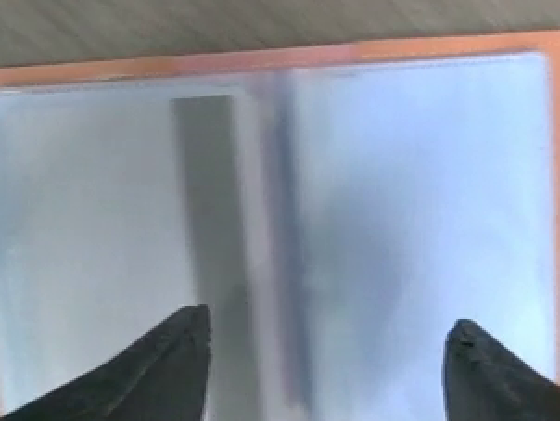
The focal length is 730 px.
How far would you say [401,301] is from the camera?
0.581 ft

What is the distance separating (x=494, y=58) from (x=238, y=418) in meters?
0.108

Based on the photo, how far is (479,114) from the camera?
17.7 centimetres

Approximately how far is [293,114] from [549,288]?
80 mm

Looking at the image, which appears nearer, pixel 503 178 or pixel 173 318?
pixel 173 318

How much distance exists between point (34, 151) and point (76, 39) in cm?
2.6

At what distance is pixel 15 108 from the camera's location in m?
0.165

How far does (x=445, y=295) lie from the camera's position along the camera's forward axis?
0.585 feet

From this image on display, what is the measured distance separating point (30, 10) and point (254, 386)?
100 mm

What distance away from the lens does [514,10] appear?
6.95 inches

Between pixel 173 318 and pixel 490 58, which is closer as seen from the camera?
pixel 173 318

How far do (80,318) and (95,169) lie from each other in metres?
0.034

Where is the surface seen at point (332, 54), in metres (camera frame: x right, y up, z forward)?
(0.013, 0.037, 0.173)

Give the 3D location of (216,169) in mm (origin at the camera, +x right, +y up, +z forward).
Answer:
(-15, 9, 173)

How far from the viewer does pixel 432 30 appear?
17.5cm

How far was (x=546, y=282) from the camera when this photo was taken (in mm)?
183

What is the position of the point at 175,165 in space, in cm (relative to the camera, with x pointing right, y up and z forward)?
(-2.4, 1.0, 17.2)

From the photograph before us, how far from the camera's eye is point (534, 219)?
0.181 metres

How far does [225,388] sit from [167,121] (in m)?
0.065

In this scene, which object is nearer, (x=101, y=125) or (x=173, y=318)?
(x=173, y=318)

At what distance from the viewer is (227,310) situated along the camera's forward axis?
0.176 metres
